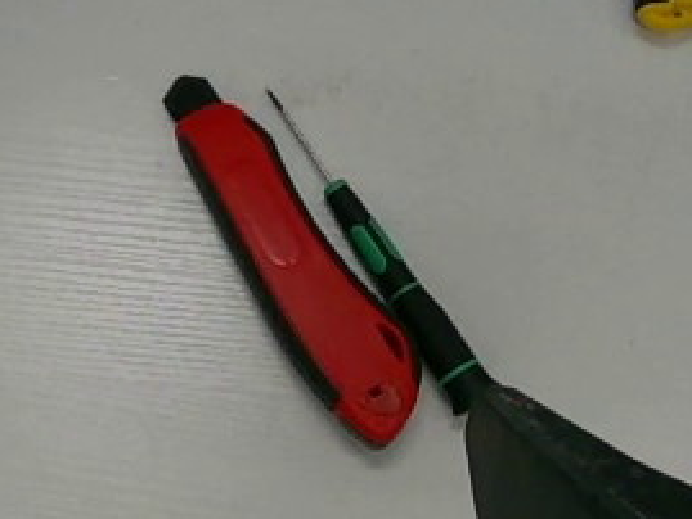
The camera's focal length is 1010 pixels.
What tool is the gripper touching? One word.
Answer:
Screwdriver
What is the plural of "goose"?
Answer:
It's "geese".
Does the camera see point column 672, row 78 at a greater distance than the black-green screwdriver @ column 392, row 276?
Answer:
Yes.
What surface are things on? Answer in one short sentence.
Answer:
They are on a plain, whitish-grey surface.
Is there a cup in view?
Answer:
No, there isn't.
